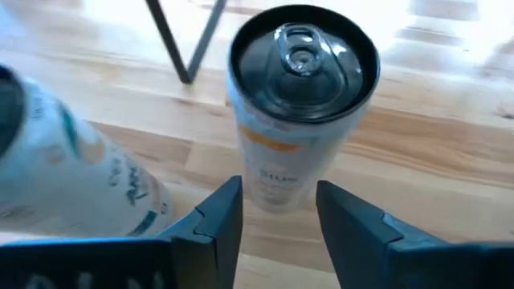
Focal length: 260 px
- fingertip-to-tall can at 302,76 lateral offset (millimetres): right 3
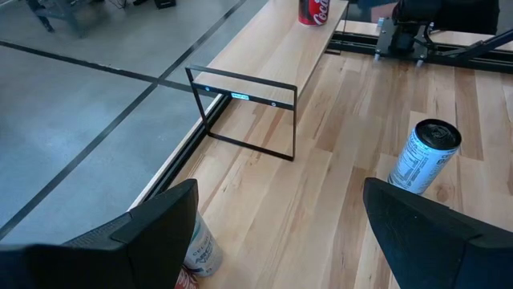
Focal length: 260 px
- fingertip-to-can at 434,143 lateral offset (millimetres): right 212
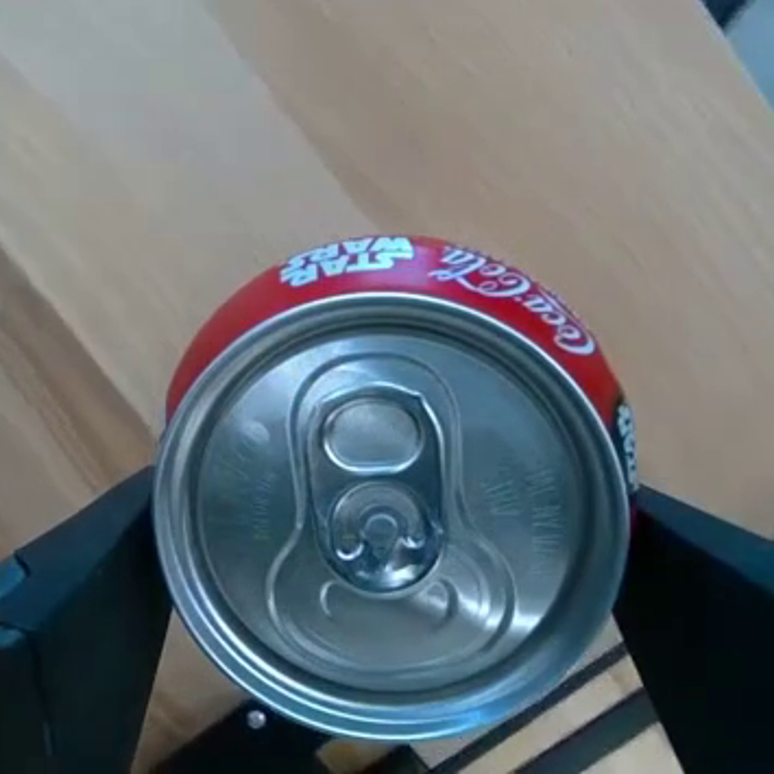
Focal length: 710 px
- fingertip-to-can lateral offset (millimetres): left 3
